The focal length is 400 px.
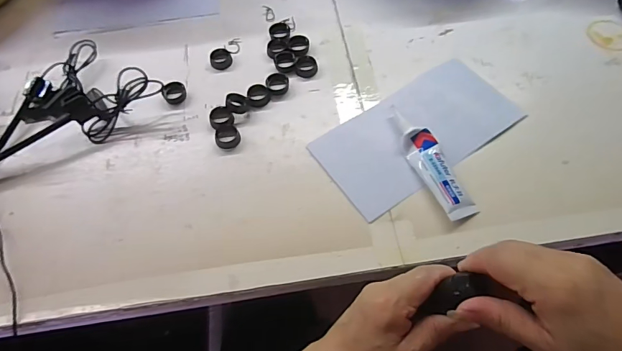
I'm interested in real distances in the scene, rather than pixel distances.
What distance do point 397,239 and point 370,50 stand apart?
26.5 centimetres

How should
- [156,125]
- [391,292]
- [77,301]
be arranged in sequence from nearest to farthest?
[391,292] → [77,301] → [156,125]

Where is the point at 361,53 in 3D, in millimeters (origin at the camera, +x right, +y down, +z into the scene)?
(67, -161, 529)

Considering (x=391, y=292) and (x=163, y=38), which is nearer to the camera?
(x=391, y=292)

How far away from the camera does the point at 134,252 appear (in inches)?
15.83

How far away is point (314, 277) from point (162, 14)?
45.0cm

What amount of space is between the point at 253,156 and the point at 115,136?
0.176 meters

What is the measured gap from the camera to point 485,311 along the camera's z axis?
254 millimetres

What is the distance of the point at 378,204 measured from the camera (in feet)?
1.374

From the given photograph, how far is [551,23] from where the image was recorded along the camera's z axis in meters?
0.549

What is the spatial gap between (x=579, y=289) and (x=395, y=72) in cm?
35.1

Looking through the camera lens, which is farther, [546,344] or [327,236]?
[327,236]

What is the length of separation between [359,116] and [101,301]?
1.097ft

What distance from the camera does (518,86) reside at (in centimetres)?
49.3

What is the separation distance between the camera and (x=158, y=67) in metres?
0.527

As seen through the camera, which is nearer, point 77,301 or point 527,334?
point 527,334

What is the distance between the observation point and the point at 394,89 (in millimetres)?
494

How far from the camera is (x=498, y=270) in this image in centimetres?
25.0

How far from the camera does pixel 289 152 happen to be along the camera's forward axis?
0.454 meters

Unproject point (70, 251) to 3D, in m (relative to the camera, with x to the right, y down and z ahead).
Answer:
(-0.240, 0.076, 0.400)

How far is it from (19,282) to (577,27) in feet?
2.380

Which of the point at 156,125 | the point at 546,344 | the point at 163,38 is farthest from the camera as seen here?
the point at 163,38

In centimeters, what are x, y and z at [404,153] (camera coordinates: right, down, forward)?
(10.4, -2.4, 44.6)
